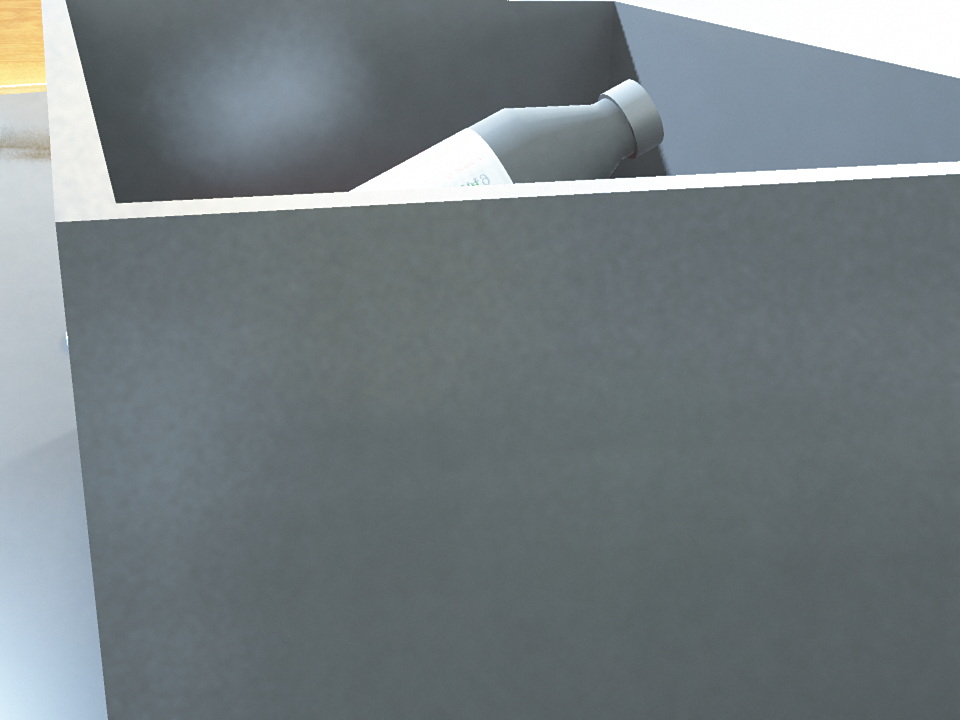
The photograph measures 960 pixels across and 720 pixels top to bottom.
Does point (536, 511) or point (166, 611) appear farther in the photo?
point (536, 511)

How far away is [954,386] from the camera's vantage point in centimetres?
27.4

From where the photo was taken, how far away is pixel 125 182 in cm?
57.3

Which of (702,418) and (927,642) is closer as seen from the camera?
(702,418)

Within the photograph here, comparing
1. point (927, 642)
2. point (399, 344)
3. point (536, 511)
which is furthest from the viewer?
point (927, 642)

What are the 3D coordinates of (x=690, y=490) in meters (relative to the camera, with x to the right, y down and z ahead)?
(0.047, 0.029, 0.258)

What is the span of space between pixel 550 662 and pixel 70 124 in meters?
0.165

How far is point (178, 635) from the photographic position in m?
0.228

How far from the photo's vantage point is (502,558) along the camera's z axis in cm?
24.8

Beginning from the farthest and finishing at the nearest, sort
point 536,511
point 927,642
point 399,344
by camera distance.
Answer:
point 927,642 → point 536,511 → point 399,344

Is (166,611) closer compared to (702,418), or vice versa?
(166,611)

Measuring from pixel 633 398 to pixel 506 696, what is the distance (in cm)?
7.5

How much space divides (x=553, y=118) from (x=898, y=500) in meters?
0.234

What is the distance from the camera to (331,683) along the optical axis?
245 mm

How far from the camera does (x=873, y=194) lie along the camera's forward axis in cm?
24.5

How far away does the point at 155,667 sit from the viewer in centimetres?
22.9

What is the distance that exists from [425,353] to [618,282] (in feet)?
0.137

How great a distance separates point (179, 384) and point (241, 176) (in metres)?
0.400

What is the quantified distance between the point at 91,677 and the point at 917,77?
368mm

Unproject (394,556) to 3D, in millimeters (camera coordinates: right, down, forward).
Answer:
(-18, 40, 238)

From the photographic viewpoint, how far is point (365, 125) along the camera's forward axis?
60.3 centimetres

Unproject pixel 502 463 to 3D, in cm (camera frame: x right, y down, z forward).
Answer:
(0.5, 2.1, 23.9)

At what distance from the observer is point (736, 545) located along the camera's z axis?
26.9 cm
